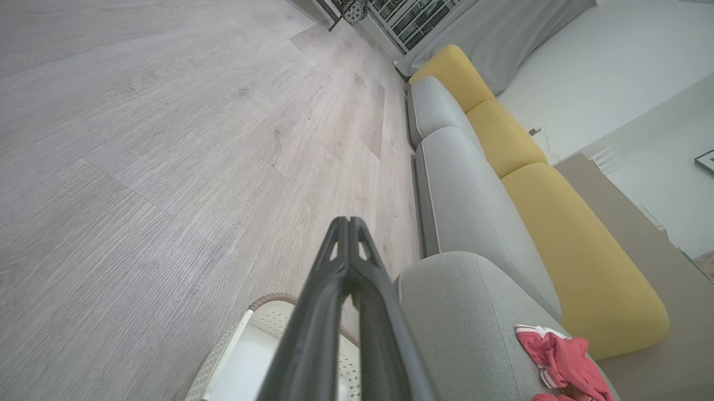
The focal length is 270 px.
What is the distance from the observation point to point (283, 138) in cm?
91.5

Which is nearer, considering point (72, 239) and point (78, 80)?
point (72, 239)

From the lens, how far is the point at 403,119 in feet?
7.278

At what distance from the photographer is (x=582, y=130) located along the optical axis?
80.46 inches

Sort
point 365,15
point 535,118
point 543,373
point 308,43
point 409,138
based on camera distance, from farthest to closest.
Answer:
point 365,15, point 535,118, point 409,138, point 308,43, point 543,373

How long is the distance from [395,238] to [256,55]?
918mm

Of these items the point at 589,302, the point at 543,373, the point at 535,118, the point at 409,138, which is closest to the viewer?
the point at 543,373

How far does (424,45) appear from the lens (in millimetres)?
3171

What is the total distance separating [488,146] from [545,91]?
1.074 m

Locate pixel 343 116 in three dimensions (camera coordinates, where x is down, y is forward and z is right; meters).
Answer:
(-0.378, 1.386, -0.055)

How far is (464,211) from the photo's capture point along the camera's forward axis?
113.2 centimetres

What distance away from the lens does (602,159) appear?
1955 mm

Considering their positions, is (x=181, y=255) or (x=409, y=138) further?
(x=409, y=138)

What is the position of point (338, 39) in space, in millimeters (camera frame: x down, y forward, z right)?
(-1181, 2109, -122)

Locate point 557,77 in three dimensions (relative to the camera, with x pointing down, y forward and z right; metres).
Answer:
(-1.117, 2.611, 1.993)

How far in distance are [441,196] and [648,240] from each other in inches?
43.24

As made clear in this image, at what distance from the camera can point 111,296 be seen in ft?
1.297

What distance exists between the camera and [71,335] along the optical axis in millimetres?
342

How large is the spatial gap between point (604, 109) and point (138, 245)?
2.841m

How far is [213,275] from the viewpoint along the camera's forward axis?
52.1cm

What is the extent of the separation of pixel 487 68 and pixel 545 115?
1.057 meters

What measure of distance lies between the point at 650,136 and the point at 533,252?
161.7 cm

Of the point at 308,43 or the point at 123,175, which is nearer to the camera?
the point at 123,175
